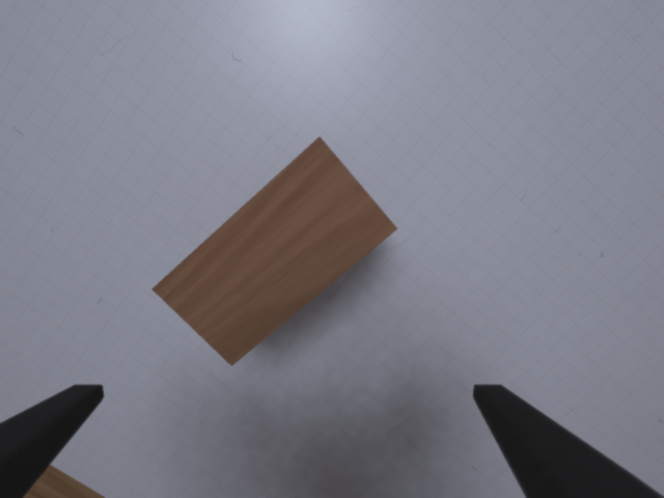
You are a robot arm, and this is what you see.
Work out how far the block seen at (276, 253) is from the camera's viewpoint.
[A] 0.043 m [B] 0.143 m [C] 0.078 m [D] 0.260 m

B

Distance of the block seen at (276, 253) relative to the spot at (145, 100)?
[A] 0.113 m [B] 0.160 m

A

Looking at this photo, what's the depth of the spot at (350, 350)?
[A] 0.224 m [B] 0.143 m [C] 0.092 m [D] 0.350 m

A

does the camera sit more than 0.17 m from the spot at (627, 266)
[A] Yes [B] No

A

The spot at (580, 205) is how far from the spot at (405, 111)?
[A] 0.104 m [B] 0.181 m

A

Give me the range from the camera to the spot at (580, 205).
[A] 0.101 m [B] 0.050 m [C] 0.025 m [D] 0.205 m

D

